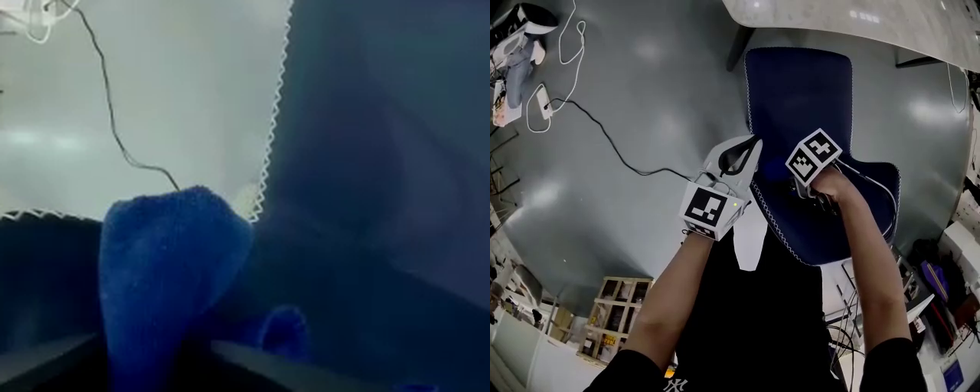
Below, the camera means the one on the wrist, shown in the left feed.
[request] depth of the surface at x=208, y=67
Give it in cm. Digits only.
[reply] 75.0
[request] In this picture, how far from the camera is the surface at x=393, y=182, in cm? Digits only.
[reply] 21.9
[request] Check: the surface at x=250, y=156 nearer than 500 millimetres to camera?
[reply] no
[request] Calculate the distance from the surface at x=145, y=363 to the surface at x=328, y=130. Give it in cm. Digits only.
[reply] 21.2
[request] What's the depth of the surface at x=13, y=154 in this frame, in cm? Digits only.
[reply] 138.6
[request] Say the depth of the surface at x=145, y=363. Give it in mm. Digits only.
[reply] 77
